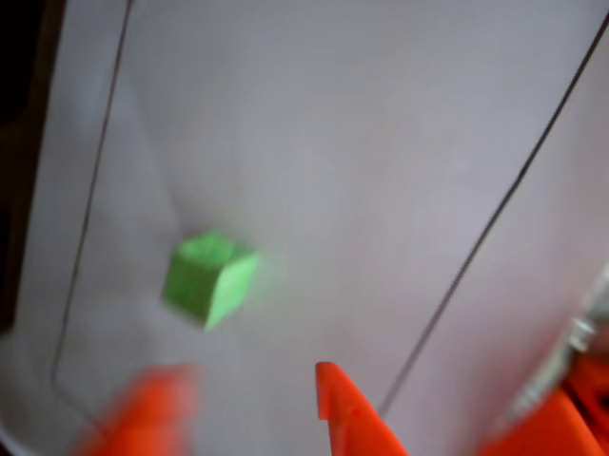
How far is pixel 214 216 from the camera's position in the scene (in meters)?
0.201

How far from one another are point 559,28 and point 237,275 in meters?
0.193

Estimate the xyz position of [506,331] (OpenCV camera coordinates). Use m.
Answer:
(0.109, 0.053, 0.177)

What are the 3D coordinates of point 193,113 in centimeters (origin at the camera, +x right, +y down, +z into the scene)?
(-6.2, -6.8, 18.9)

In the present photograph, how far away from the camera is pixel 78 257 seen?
232mm

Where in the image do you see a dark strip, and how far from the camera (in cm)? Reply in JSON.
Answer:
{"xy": [24, 142], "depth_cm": 20.7}

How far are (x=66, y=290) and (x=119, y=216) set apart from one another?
0.258 ft

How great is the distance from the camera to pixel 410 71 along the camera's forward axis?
159 millimetres

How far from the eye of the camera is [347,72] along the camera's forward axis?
0.166m

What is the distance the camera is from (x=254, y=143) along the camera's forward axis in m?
0.186

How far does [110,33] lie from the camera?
18.9cm

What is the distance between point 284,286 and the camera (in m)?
0.202

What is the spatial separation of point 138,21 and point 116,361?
0.744 feet

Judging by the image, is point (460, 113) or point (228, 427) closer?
point (460, 113)

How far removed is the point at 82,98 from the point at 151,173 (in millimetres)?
62

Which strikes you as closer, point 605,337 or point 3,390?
point 605,337

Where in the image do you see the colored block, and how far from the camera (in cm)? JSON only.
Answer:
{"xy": [210, 277], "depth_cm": 16.8}

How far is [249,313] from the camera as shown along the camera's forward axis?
21.0 centimetres
